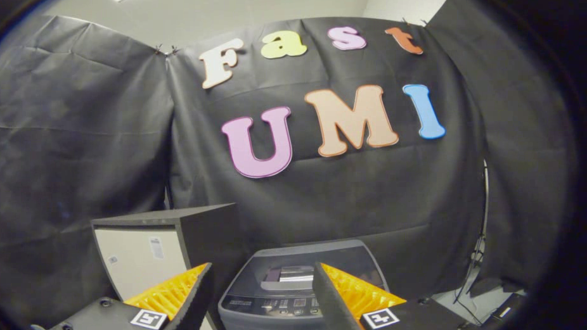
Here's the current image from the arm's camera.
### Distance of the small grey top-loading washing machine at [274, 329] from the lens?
27.4 centimetres

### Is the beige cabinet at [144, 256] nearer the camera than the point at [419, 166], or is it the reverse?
the beige cabinet at [144, 256]

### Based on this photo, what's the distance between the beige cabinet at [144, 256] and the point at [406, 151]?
95.1 centimetres

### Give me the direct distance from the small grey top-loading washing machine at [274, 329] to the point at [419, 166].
80.8 centimetres

